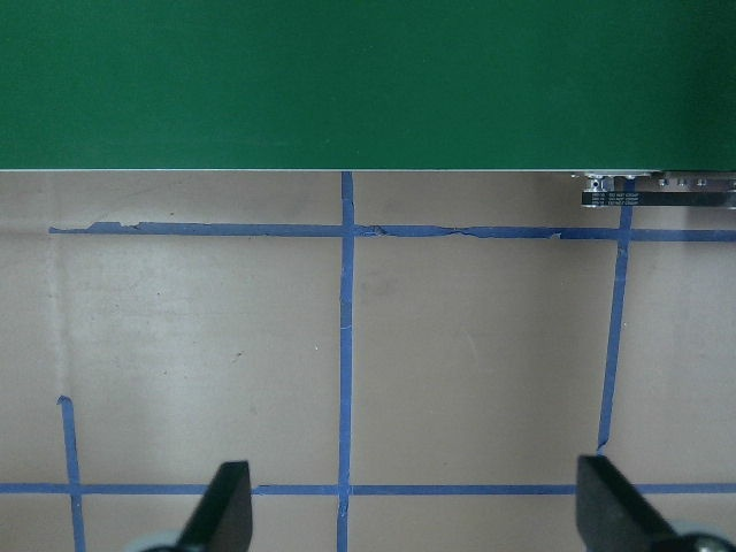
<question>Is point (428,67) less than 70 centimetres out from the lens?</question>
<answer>Yes.</answer>
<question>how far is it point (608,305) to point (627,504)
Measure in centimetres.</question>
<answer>About 37.9 centimetres.</answer>
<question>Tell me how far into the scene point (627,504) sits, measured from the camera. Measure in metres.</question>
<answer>About 0.117 metres.</answer>
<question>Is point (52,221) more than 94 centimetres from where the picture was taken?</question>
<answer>No.</answer>
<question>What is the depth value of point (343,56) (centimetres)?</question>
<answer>About 35.7 centimetres.</answer>
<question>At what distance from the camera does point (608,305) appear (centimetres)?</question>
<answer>About 46.5 centimetres.</answer>
